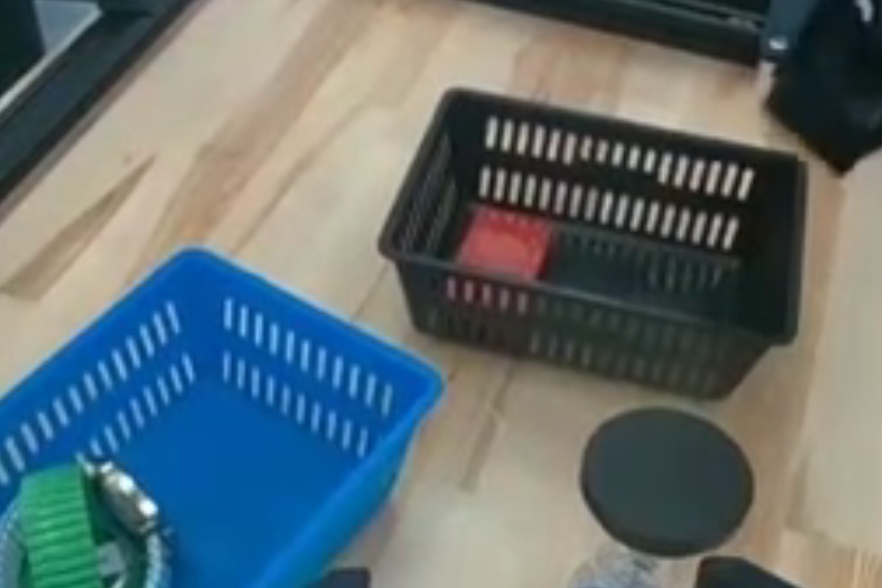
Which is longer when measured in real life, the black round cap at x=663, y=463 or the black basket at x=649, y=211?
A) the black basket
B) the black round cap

A)

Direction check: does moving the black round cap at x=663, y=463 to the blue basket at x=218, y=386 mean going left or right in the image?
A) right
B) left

B)

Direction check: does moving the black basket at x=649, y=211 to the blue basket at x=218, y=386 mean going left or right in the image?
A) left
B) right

A)

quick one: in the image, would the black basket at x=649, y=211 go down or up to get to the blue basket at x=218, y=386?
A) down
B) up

A)

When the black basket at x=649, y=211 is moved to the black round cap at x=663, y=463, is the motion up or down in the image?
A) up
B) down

B)

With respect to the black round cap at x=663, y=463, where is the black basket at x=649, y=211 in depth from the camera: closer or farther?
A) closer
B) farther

B)

